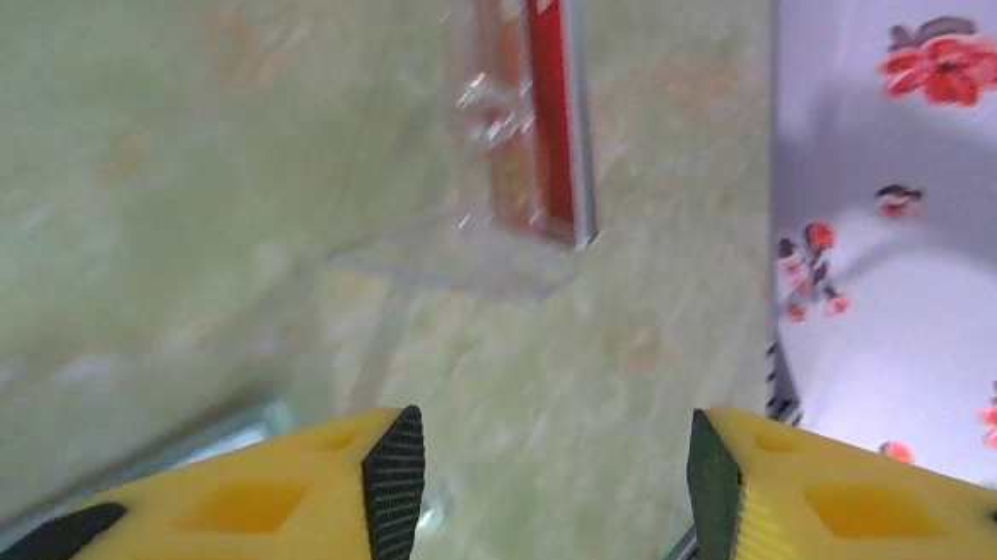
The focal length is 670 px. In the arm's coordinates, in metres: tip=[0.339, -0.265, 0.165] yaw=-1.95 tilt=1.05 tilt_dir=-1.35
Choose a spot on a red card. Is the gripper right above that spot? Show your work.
Red card: pixel (550, 96)
Where the gripper would land: (104, 294)
Offset right in the image: about 0.085 m
Offset up in the image: about 0.059 m
Image right, in the arm's axes = (cos(yaw), sin(yaw)) = (cos(-1.95), sin(-1.95)) = (-0.370, -0.929)
Image up, in the arm's axes = (-sin(yaw), cos(yaw)) = (0.929, -0.370)
Move = offset right * image right + offset up * image up = 0.085 * (-0.370, -0.929) + 0.059 * (0.929, -0.370) = (0.023, -0.101) m
Target = tip + move = (0.339, -0.265) + (0.023, -0.101) = (0.362, -0.366) m
Distance to move = sqrt(0.023^2 + (-0.101)^2) = 0.104 m
Lined up (within 0.02 m)? 0.104 >= 0.02, so no
